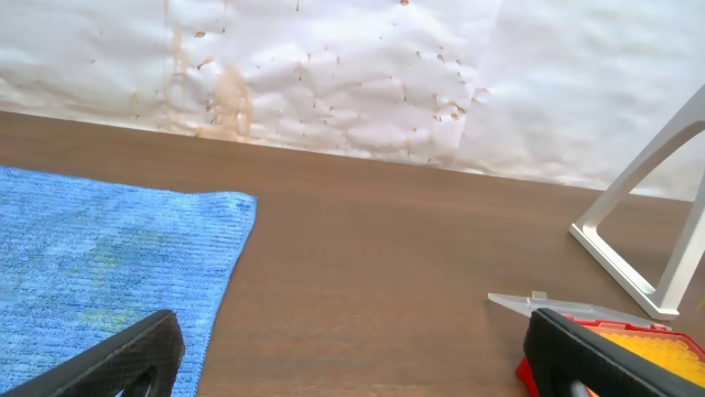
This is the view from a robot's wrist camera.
The planar move that aligns the end effector with the tip box located at (x=650, y=344) is 22.4 centimeters right and 14.4 centimeters down.
The lateral shift required before the jaws line up with the cloth located at (x=99, y=276) is 22.6 centimeters left.
The fingertips would draw level with the tip box located at (x=650, y=344) after a forward move of 13.6 centimeters.
